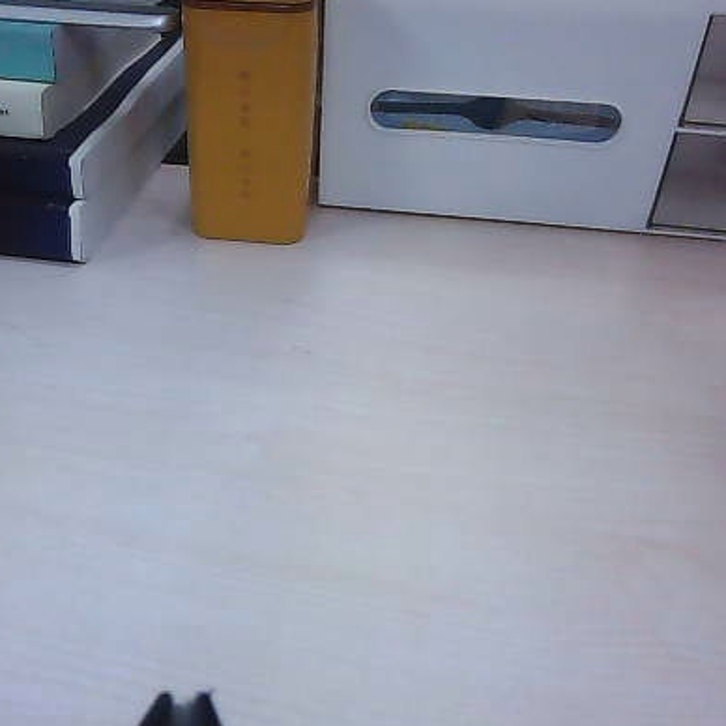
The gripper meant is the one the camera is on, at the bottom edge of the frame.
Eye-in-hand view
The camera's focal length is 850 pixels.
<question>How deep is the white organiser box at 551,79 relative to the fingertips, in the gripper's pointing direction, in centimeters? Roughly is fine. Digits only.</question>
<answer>36</answer>
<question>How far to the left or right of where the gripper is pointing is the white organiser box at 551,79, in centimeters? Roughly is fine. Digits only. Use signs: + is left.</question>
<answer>-14</answer>
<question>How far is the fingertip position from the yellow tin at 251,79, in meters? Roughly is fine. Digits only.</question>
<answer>0.34</answer>
